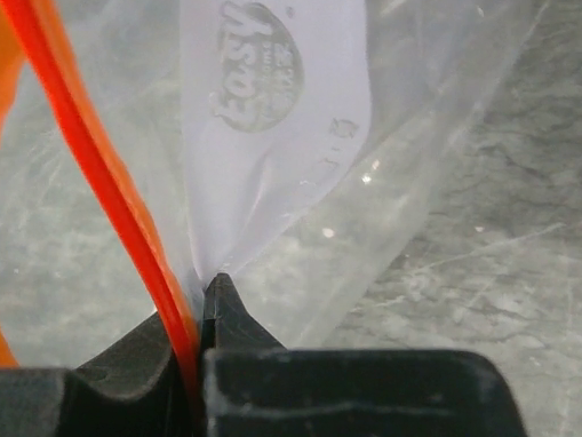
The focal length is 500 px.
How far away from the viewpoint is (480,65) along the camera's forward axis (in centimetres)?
34.7

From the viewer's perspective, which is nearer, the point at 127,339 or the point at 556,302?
the point at 127,339

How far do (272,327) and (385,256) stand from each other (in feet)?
0.314

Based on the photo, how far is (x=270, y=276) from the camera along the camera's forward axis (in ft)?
1.206

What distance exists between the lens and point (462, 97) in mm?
348

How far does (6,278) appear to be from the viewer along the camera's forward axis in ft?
1.391

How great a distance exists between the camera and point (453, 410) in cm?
3.3

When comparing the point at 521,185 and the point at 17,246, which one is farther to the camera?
the point at 17,246

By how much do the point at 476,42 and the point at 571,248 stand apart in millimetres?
146

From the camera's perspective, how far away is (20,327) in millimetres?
417

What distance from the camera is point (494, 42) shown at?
0.346m

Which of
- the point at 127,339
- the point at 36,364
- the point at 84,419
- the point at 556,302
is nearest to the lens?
the point at 84,419

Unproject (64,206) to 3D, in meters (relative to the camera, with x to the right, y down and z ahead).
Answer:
(-0.199, -0.011, 0.414)

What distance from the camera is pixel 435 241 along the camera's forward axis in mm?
344

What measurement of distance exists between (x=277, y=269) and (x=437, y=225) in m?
0.114

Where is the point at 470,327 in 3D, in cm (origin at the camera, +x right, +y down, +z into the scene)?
(11.4, 7.0, 33.6)

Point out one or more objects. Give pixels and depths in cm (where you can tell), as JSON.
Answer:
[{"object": "zipper", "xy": [77, 143]}, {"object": "zip-top bag", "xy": [420, 86], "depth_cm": 35.4}]
